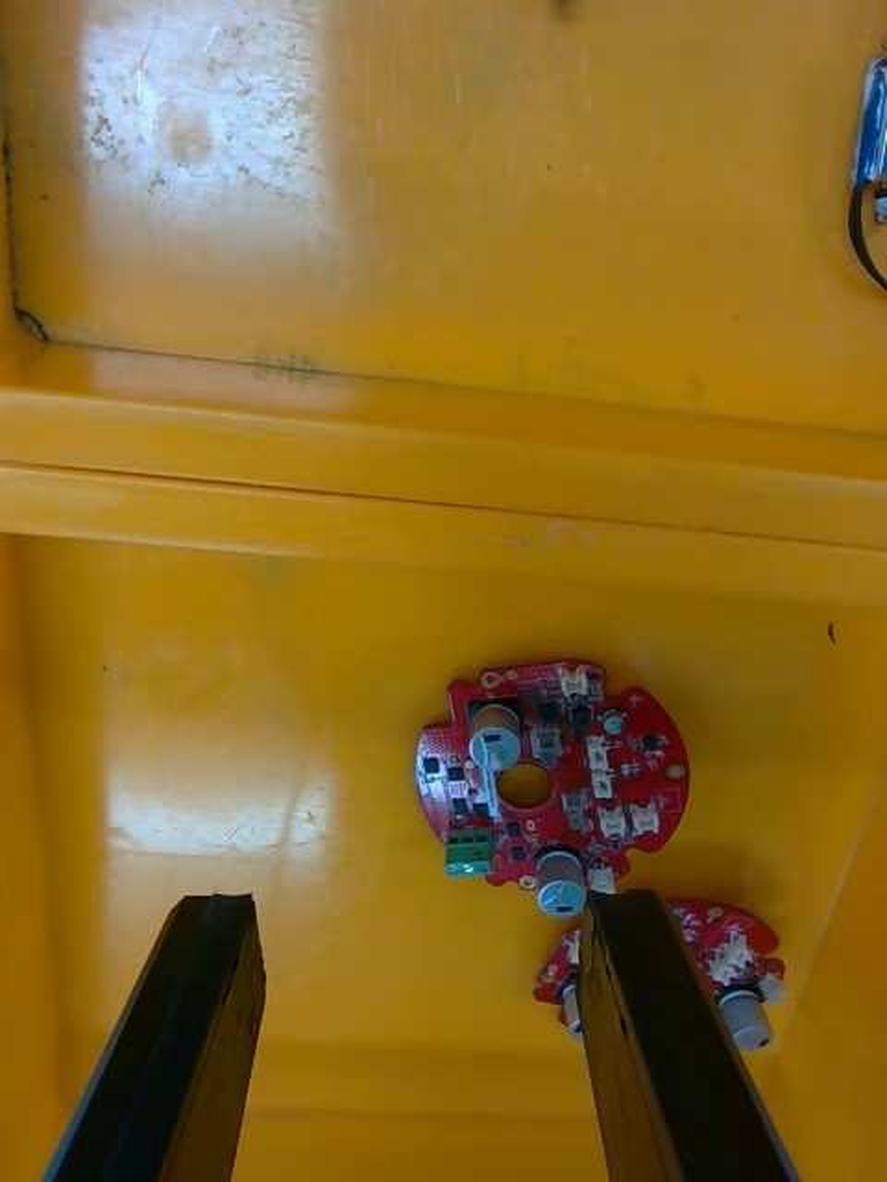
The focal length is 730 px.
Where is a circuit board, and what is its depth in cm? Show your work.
Pixel: (610, 778)
Opposite edges: (416, 774), (688, 774)
Span in the image = 688 − 416 = 272 px
True span ≈ 9.1 cm
Depth = focal length × true span / span in the image = 730 × 9.1 / 272 = 24.4 cm
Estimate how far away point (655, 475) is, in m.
0.158
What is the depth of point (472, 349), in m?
0.209
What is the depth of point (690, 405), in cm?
21.7
